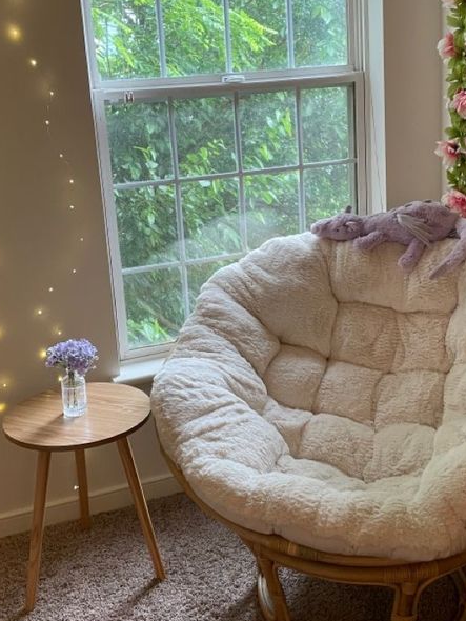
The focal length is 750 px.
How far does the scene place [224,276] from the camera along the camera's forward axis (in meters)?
2.26

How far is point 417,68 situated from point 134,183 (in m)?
1.05

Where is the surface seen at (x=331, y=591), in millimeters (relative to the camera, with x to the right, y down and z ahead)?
(262, 742, 2063)

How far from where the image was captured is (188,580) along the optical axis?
2148 mm

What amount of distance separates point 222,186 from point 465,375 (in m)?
1.01

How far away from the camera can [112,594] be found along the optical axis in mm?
2125

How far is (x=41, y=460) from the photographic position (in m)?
2.04

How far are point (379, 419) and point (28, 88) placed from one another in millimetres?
1371

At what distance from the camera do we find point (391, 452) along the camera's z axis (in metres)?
2.02

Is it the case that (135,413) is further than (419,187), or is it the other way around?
(419,187)

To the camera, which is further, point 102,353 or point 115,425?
point 102,353

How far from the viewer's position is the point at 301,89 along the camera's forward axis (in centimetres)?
255

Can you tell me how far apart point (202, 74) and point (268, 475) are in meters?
1.36

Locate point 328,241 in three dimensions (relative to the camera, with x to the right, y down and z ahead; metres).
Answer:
(0.30, -0.22, 2.38)

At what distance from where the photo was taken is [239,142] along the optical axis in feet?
8.26

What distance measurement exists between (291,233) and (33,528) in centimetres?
130

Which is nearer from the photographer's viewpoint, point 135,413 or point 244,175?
point 135,413

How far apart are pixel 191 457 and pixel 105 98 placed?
116 centimetres

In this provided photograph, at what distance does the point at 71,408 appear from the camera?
2.11 m

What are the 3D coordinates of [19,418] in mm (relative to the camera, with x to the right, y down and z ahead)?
(-592, 297, 2102)

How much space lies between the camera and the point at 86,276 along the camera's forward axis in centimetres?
232
